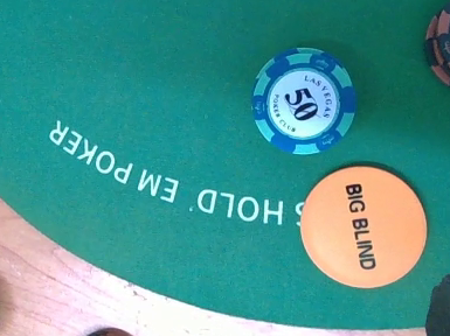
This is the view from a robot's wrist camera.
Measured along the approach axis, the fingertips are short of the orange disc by 8.1 centimeters.
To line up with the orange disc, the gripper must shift right.
